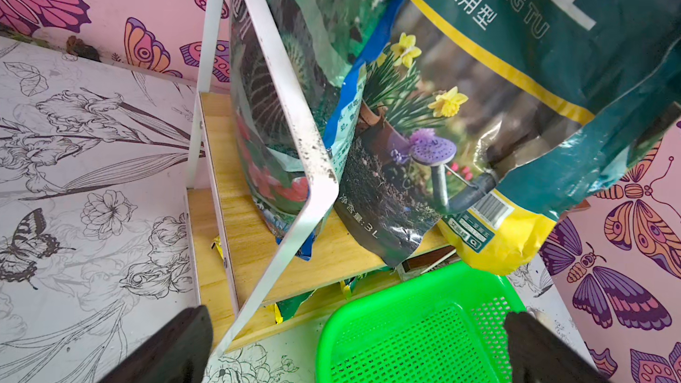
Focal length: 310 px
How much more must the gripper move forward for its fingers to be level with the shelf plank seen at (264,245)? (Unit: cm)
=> 12.9 cm
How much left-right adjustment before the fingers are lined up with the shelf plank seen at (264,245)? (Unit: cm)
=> Left by 7.5 cm
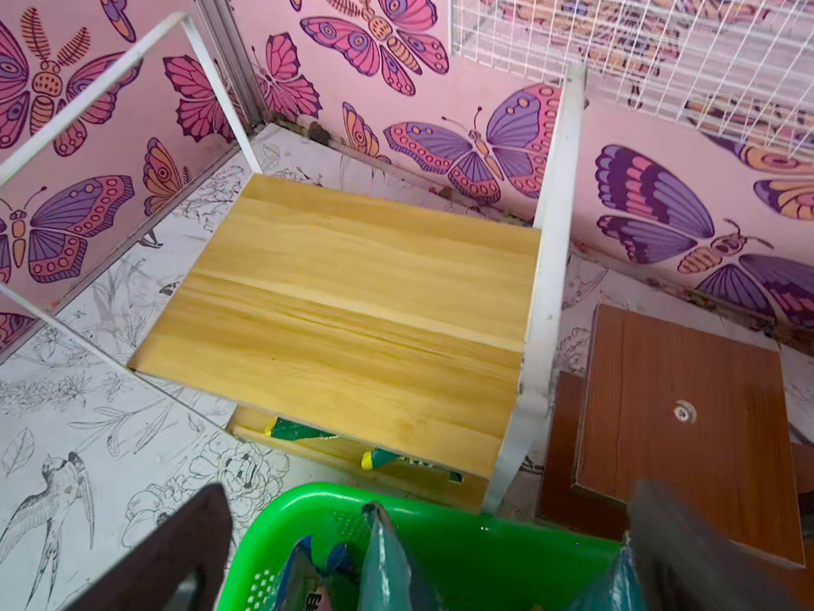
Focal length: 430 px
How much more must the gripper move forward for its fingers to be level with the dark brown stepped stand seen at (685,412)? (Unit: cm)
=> 19.3 cm
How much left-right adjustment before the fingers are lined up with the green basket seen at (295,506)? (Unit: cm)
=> Left by 12.0 cm
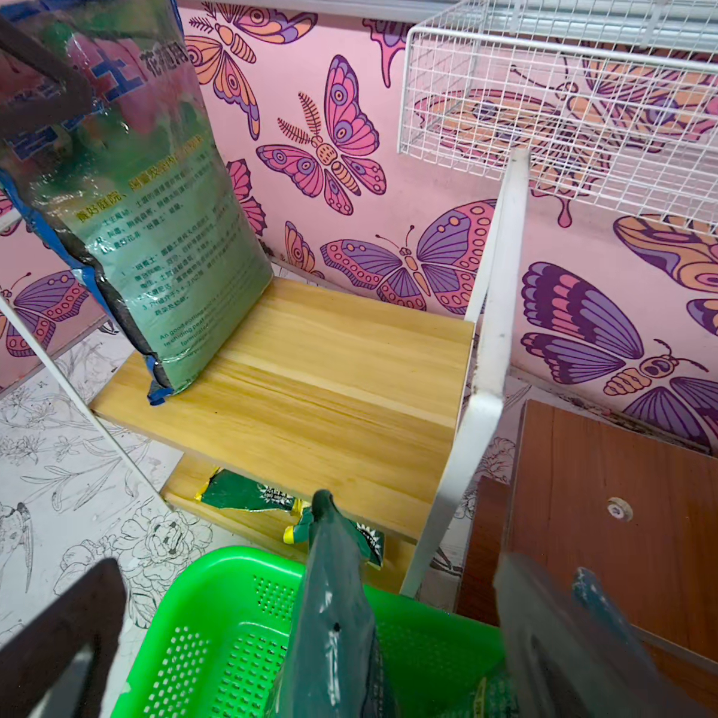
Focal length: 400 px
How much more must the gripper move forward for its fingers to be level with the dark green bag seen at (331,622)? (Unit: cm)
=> 3.2 cm
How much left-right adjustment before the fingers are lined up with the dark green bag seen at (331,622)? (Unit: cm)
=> Right by 0.7 cm
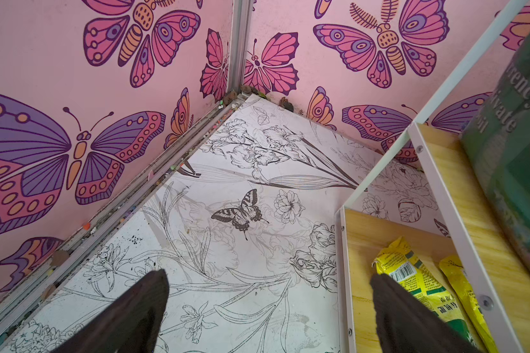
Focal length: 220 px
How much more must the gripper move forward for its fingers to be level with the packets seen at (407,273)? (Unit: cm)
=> 12.0 cm
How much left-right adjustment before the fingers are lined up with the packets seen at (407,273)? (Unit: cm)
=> Right by 17.5 cm
